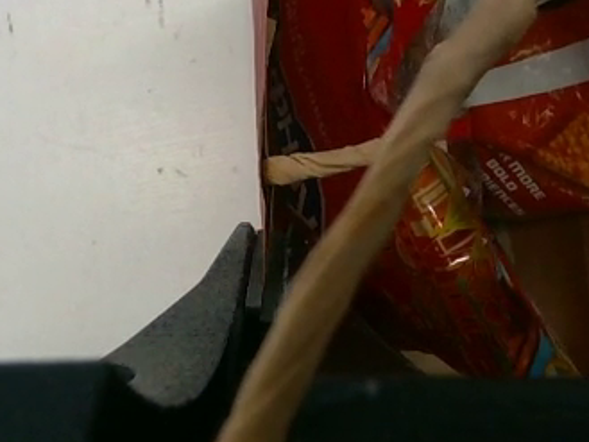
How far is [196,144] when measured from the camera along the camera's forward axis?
40.1 cm

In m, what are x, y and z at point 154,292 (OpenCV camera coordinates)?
(-0.079, 0.040, 0.404)

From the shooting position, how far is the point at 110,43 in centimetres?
40.5

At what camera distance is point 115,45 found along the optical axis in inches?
15.92

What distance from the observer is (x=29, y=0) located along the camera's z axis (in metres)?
0.41

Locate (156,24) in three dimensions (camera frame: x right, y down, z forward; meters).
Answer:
(-0.081, -0.116, 0.402)

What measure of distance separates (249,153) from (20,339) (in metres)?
0.17

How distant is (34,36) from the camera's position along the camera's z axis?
0.41 m

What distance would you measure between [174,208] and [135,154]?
3.9 centimetres

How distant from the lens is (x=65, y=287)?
0.41m

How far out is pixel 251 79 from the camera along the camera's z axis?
1.305ft

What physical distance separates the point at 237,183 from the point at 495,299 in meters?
0.22

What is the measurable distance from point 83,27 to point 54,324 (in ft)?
0.57

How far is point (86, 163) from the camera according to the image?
1.336 feet

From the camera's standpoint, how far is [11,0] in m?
0.41

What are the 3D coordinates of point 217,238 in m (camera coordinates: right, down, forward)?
(-0.044, 0.010, 0.400)
